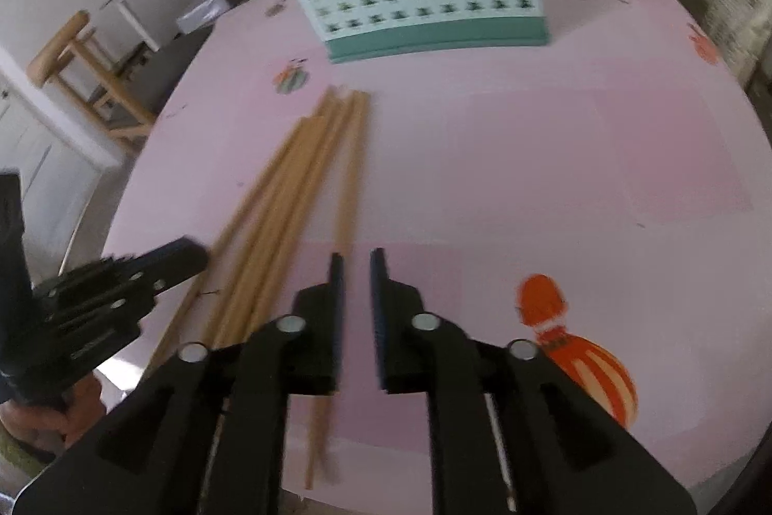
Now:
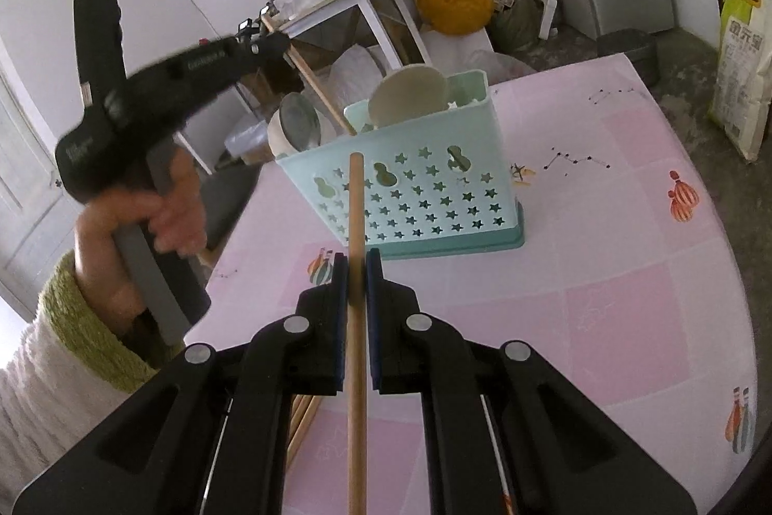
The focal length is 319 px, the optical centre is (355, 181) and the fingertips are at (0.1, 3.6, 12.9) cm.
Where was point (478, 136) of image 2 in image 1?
out of view
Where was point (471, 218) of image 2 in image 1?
out of view
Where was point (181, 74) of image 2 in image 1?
out of view
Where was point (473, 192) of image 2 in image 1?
out of view
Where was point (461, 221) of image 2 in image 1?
out of view
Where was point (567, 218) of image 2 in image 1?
[592, 31]
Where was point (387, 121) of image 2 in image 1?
out of view
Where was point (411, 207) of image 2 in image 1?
out of view
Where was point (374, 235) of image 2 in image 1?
[367, 18]
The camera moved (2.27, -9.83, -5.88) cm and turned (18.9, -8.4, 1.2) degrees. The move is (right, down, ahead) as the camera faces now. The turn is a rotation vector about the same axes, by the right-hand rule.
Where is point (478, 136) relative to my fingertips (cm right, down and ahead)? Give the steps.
In image 1: out of view, so can't triangulate
Estimated depth: about 19.8 cm
Right of the camera: about 8.1 cm
Down from the camera: about -3.0 cm
From the fingertips = (right, down, depth) - fingertips = (8.1, -3.0, 19.8) - (0.1, 3.6, 12.9) = (8.0, -6.6, 6.9) cm
Between the fingers? no
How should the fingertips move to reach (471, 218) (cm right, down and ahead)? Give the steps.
In image 1: out of view, so can't triangulate
Estimated depth: about 25.2 cm
Right of the camera: about 9.6 cm
Down from the camera: about 3.1 cm
From the fingertips = (right, down, depth) - fingertips = (9.6, 3.1, 25.2) - (0.1, 3.6, 12.9) = (9.5, -0.5, 12.3) cm
Between the fingers? no
